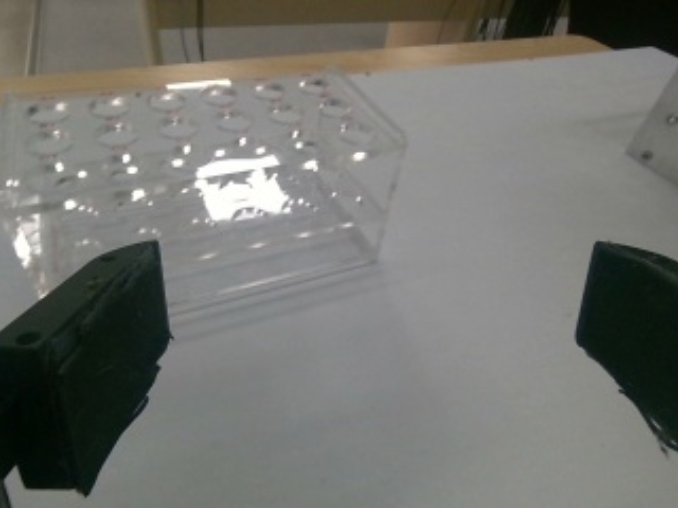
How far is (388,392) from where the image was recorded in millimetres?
192

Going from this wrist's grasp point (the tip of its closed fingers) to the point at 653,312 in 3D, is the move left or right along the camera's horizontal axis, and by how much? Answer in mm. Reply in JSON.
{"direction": "right", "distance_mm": 47}

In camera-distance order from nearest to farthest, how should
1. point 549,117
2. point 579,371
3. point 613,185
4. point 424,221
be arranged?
point 579,371, point 424,221, point 613,185, point 549,117

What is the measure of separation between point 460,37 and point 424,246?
173.2 cm

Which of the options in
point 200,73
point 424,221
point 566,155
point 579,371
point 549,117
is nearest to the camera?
point 579,371

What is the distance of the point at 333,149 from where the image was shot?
0.635 ft

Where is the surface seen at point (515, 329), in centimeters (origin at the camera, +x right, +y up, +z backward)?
(8.5, -3.6, -22.5)

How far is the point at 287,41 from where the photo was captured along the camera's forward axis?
2272mm

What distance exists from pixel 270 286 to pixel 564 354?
14.3cm

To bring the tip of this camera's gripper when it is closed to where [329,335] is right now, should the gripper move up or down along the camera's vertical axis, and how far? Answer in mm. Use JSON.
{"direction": "down", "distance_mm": 35}

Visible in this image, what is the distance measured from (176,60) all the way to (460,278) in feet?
4.86

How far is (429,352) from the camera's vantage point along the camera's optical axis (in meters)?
0.21

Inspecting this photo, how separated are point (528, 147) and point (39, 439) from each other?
0.37 metres

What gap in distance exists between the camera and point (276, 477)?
0.16 meters

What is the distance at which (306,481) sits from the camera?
0.533 ft

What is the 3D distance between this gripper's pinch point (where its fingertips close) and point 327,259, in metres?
0.13

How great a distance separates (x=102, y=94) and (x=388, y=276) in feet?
0.53

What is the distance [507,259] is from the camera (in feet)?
0.86

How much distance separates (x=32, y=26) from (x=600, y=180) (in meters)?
2.60

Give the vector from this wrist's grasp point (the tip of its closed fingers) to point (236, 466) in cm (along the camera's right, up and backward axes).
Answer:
(-4.3, -7.4, -5.1)

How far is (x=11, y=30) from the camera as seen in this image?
80.33 inches

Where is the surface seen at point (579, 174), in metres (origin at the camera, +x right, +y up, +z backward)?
(0.173, 0.057, -0.336)

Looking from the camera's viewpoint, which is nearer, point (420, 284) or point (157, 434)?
point (157, 434)

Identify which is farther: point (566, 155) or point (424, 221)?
point (566, 155)

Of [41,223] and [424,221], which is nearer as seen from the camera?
[41,223]

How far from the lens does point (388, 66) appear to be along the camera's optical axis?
490 mm

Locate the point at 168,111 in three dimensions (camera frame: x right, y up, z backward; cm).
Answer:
(-7.5, 6.3, -19.8)
